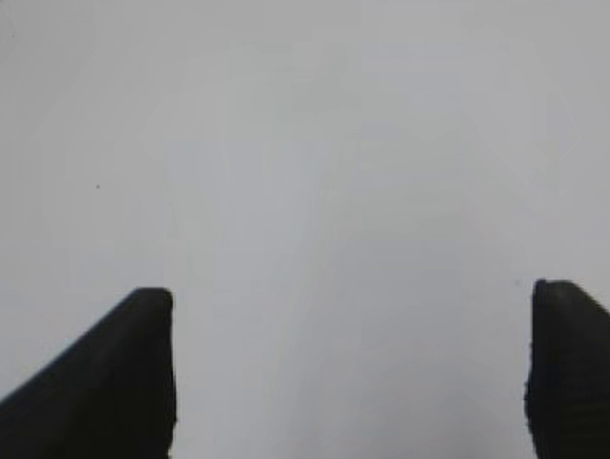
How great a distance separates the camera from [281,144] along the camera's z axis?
1.408 ft

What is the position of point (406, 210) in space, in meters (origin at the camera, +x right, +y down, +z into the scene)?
(0.055, -0.010, 0.407)

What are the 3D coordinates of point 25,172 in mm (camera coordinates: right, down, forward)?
(-146, -31, 412)

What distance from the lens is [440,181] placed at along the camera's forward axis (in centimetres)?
41.9

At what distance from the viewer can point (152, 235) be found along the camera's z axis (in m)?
0.393

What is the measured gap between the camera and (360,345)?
0.363 metres

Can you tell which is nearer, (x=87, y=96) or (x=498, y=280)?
(x=498, y=280)

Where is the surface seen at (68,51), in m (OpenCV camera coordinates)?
(-0.140, -0.106, 0.461)

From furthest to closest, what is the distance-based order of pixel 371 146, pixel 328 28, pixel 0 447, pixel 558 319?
pixel 328 28, pixel 371 146, pixel 558 319, pixel 0 447

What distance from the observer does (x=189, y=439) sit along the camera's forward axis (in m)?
0.338

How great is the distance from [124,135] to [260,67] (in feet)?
0.303

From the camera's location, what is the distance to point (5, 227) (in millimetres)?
393

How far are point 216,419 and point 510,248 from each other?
17.3 centimetres

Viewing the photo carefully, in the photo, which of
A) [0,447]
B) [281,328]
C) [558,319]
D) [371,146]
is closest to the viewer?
[0,447]

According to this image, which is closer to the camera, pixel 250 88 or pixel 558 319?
pixel 558 319

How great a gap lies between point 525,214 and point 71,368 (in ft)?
1.142

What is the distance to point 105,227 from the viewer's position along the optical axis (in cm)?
39.4

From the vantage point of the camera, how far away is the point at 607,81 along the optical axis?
46.8 cm

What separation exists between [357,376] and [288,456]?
48mm

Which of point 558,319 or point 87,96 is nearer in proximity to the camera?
point 558,319

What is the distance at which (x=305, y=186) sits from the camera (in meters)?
0.414

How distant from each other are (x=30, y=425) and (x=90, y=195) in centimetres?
33.4

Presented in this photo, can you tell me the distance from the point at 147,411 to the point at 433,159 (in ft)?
1.113
